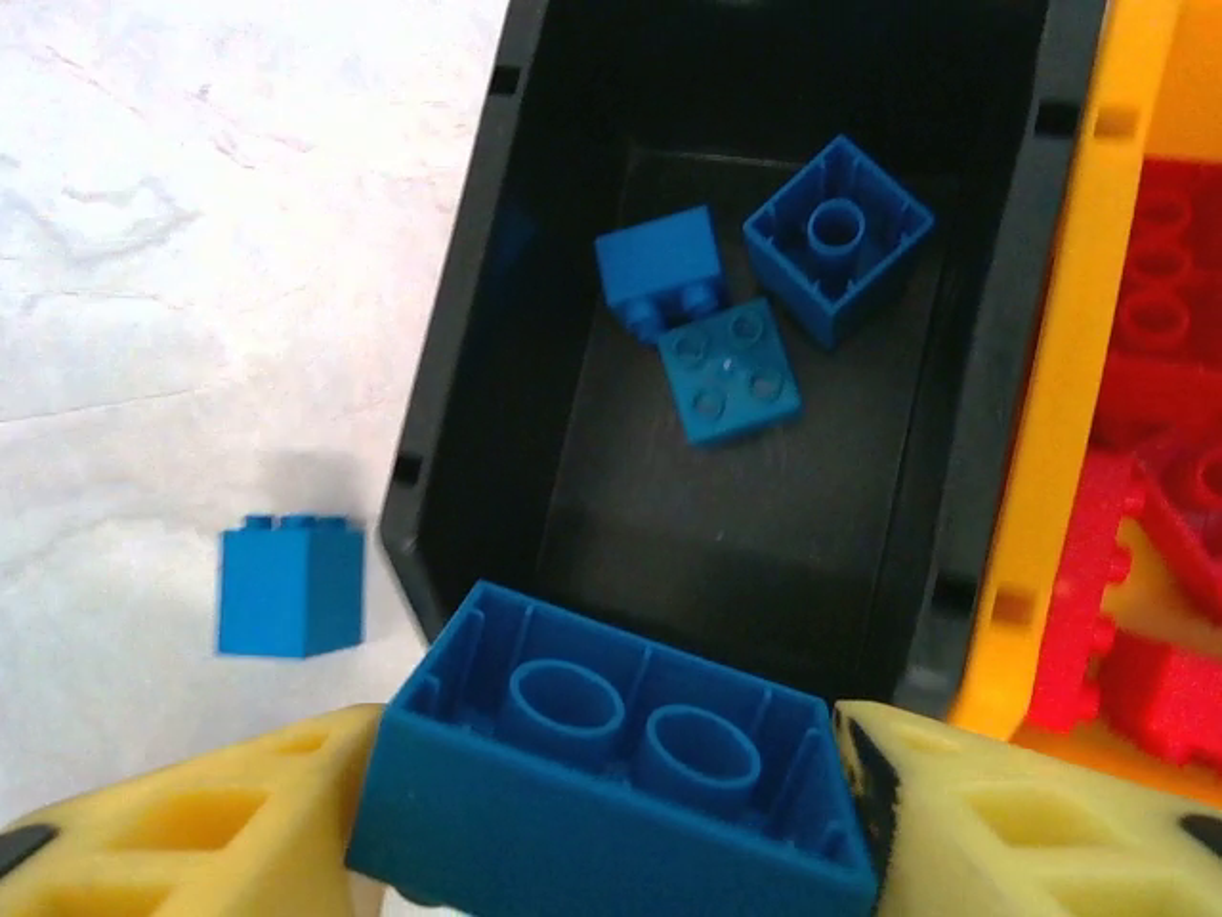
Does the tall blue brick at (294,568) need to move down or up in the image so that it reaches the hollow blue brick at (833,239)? up
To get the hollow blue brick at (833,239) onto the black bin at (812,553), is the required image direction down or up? down
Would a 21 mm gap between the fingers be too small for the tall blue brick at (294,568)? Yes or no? yes
